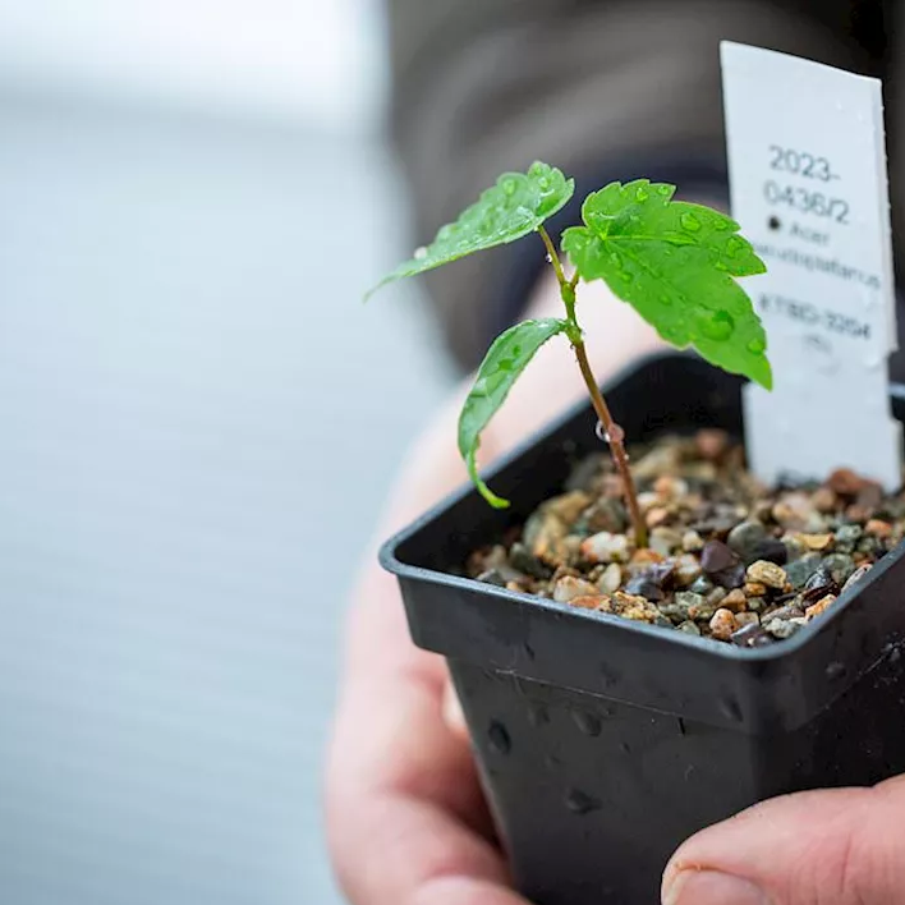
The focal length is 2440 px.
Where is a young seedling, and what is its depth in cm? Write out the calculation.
Pixel: (632, 267)
Endpoints: (364, 297), (763, 271)
Size in pixels = sqrt((763 - 364)^2 + (297 - 271)^2) = 400 px
Actual size: about 5.8 cm
Depth = focal length * actual size / size in pixels = 2440 * 5.8 / 400 = 35.4 cm
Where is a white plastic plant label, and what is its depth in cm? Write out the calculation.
Pixel: (814, 262)
Endpoints: (791, 56), (836, 465)
Size in pixels = sqrt((836 - 791)^2 + (465 - 56)^2) = 411 px
Actual size: about 6.4 cm
Depth = focal length * actual size / size in pixels = 2440 * 6.4 / 411 = 38.0 cm
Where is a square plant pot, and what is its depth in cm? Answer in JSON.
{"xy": [706, 703], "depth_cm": 33.9}
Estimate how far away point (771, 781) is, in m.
0.349
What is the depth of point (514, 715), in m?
0.371
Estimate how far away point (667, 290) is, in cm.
35.1
